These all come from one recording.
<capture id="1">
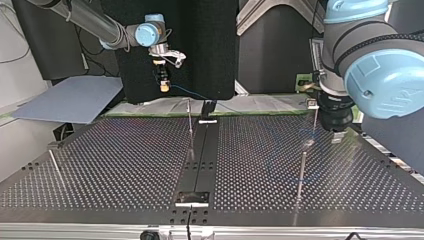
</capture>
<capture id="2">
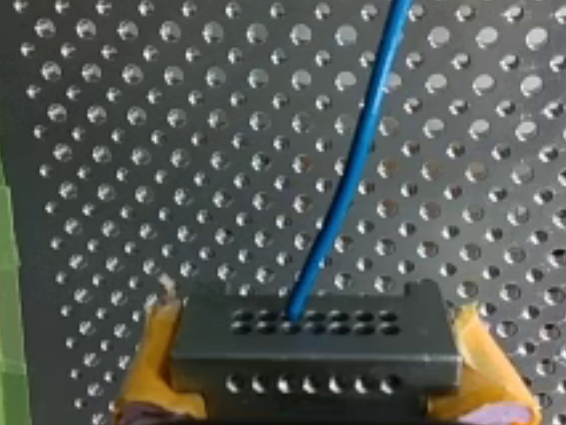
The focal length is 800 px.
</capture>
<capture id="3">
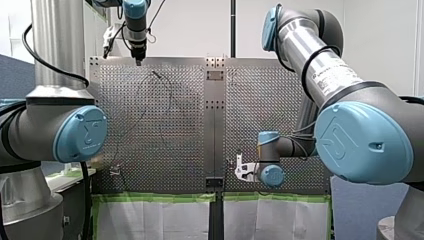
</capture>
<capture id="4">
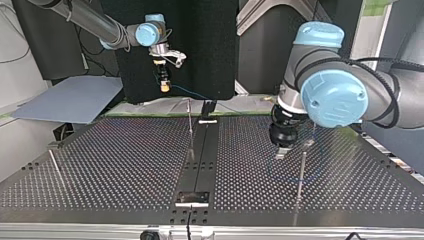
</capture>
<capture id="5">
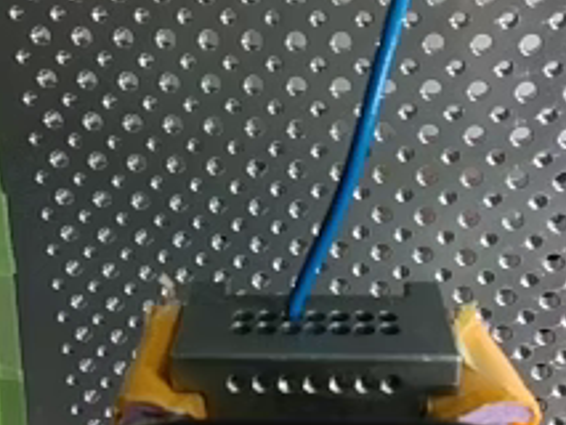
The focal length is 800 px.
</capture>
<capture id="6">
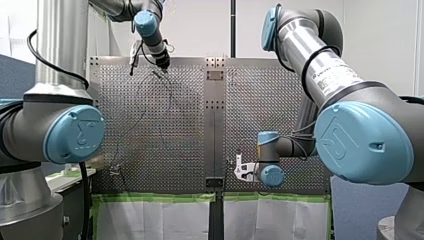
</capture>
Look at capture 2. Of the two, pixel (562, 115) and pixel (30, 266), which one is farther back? pixel (30, 266)
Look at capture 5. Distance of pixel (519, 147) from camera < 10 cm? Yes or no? no
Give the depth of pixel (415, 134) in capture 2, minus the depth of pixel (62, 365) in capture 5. -9.0 cm
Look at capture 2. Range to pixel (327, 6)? approximately 34.6 cm
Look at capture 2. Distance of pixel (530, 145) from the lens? approximately 35.2 cm
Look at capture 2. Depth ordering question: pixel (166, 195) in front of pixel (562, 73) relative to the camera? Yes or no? no
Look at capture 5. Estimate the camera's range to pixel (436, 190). approximately 36.8 cm
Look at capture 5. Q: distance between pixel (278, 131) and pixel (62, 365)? approximately 18.9 cm
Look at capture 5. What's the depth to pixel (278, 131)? approximately 37.2 cm
